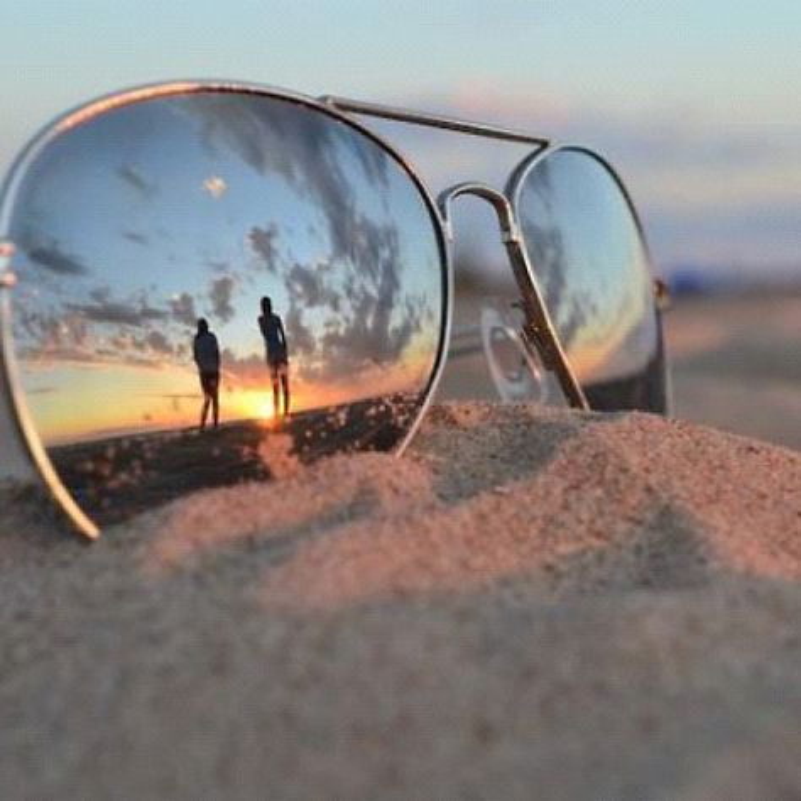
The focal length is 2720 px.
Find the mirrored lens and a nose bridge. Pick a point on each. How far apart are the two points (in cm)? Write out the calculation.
Mirrored lens: pixel (595, 277), depth: about 49.0 cm
Nose bridge: pixel (487, 196), depth: about 44.8 cm
Offset in the image plane: about 2.4 cm
Depth offset = 49.0 - 44.8 = 4.2 cm
Distance = sqrt(offset in the image plane^2 + depth offset^2) = sqrt(2.4^2 + 4.2^2) = 4.8 cm
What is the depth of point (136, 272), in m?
0.369
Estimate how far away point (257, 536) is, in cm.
35.2
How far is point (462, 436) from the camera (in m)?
0.407
